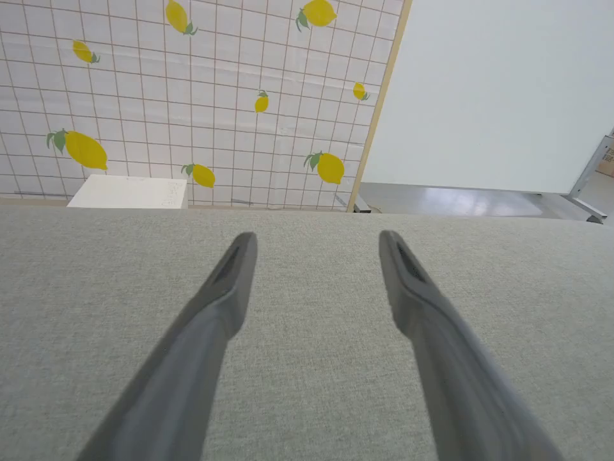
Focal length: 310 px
**Is it the case that the point at 551,141 lies farther from the camera than the point at 557,198? Return a boolean.**
False

**How far back from the lens is the rigid white box near 130,192?**
Roughly 0.719m.

**Could you figure out which of the point at 281,271 and the lemon-print grid wall near 151,95 is farther away?**
The lemon-print grid wall near 151,95.

**Distance of the point at 112,92 from the lens?**
Roughly 0.649m.

